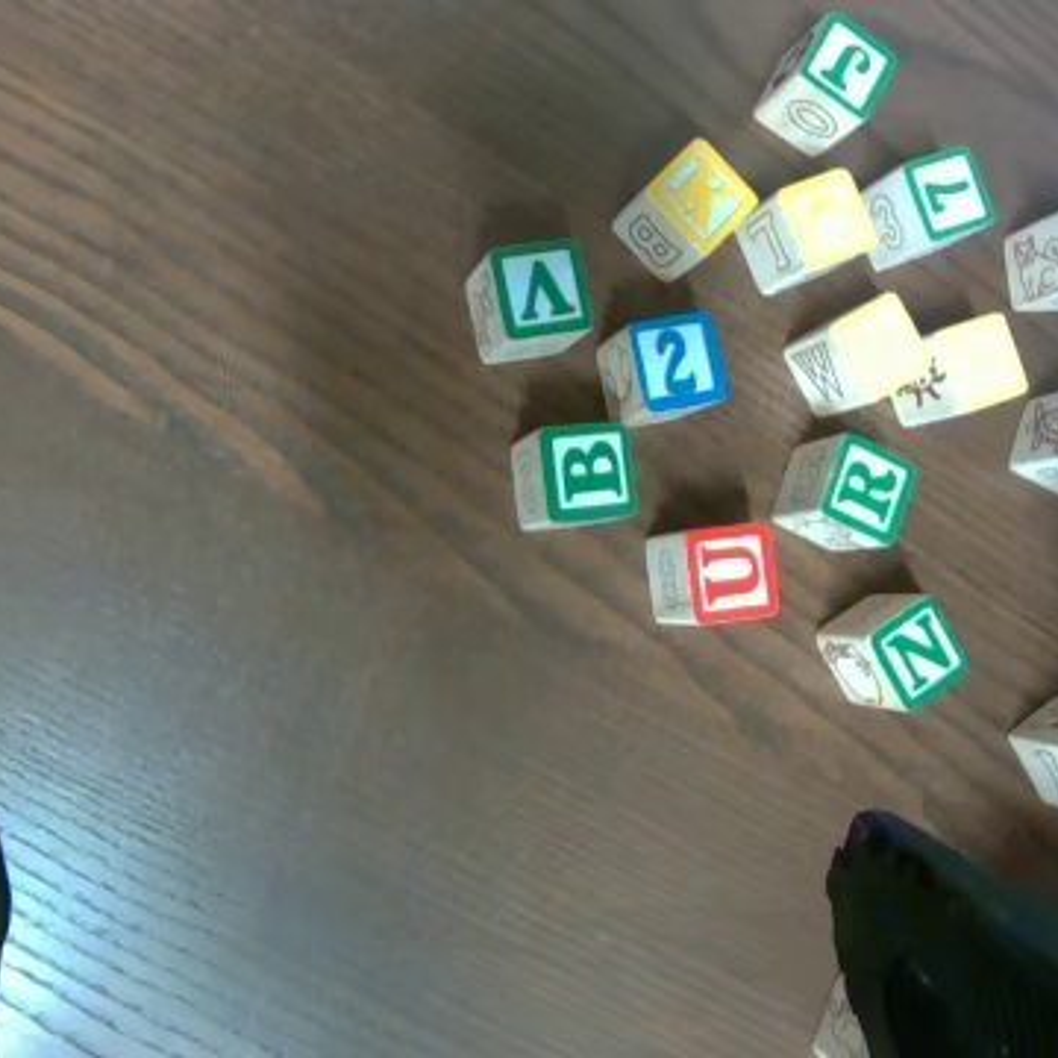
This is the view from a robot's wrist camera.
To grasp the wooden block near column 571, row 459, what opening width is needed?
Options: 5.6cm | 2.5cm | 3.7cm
3.7cm
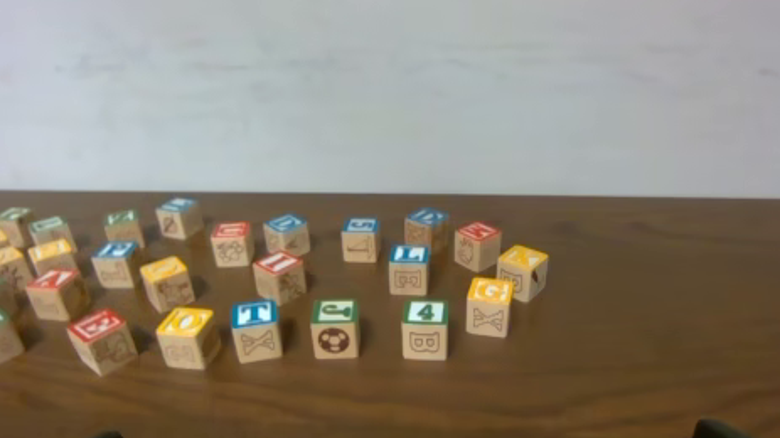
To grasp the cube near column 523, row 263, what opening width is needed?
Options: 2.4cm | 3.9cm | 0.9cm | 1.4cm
3.9cm
